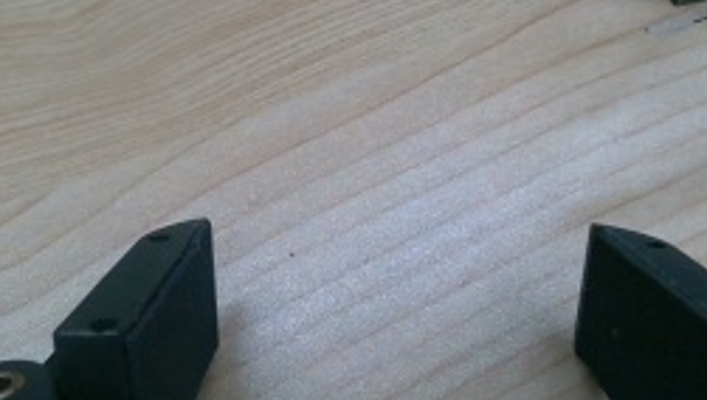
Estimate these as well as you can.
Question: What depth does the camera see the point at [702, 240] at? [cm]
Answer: 12.2

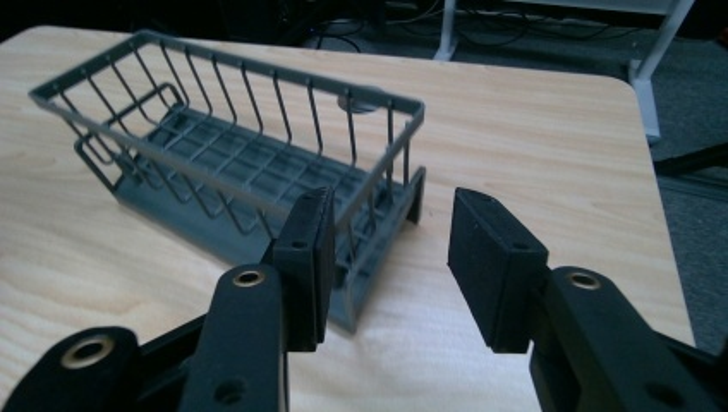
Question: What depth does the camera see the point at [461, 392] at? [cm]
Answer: 19.7

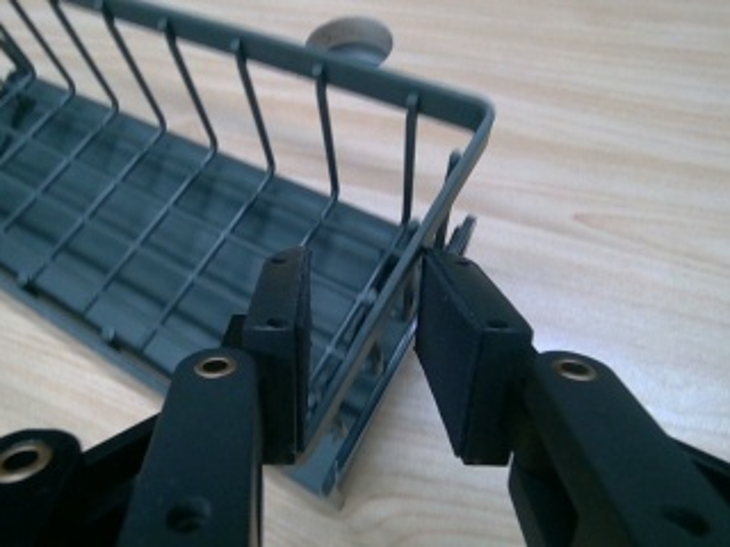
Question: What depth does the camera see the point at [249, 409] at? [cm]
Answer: 6.1

